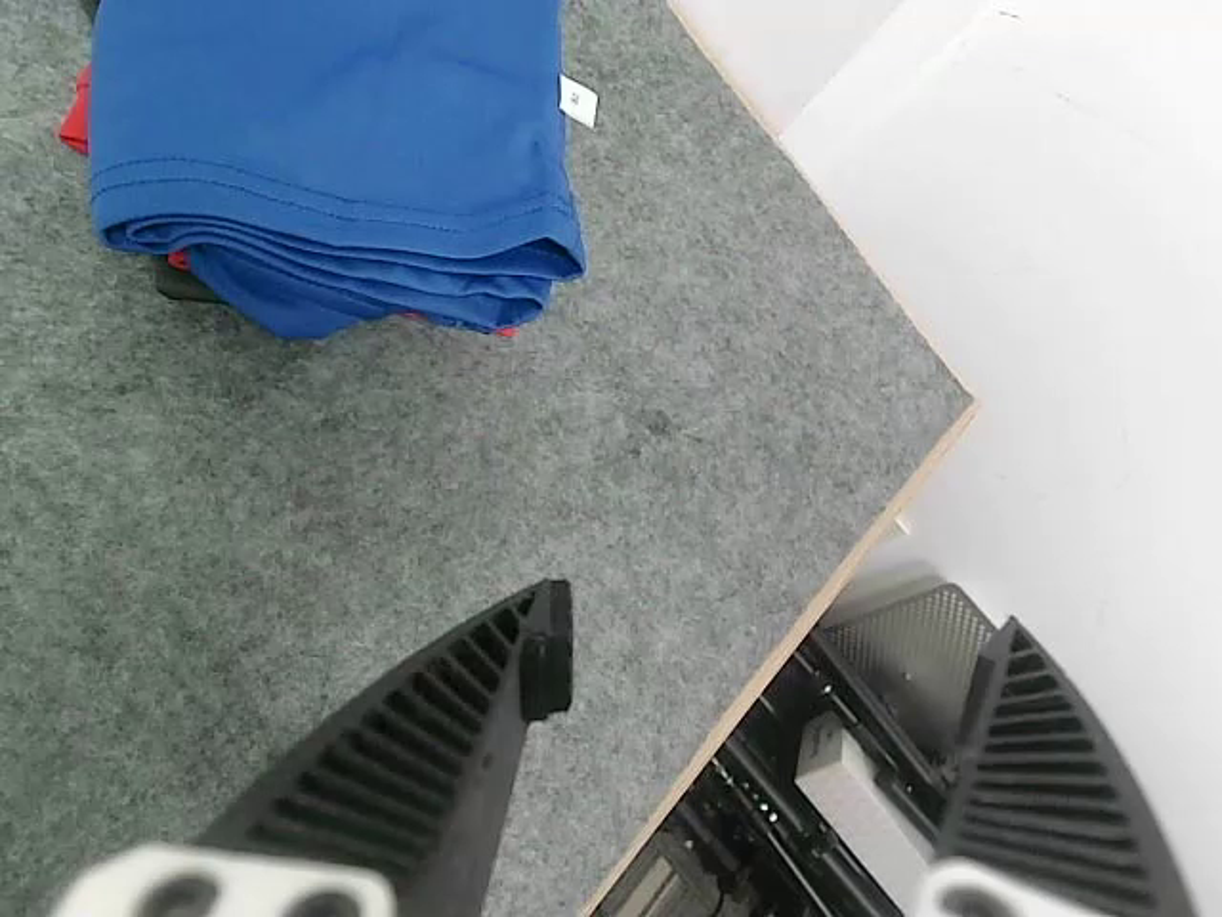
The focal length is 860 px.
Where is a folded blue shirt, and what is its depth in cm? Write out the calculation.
Position in the image: (327, 134)
Edge pixels: (90, 169), (566, 169)
Size in the image = 566 - 90 = 476 px
True size ≈ 14.0 cm
Distance from the camera = focal length · true size / size in the image = 860 · 14.0 / 476 = 25.3 cm
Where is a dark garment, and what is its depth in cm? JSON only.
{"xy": [182, 285], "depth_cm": 28.2}
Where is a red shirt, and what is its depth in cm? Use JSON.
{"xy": [77, 106], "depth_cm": 27.2}
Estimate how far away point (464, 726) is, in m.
0.10
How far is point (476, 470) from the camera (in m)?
0.32
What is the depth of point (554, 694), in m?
0.12
